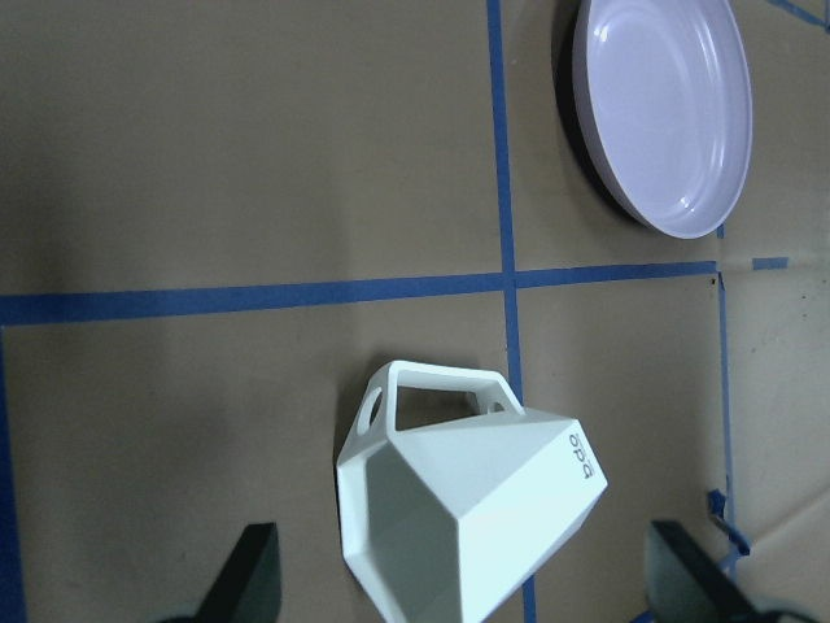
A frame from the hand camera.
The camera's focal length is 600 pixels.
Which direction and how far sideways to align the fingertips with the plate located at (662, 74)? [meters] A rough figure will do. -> 0.16 m right
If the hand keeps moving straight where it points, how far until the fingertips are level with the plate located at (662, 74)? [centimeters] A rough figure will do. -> about 28 cm
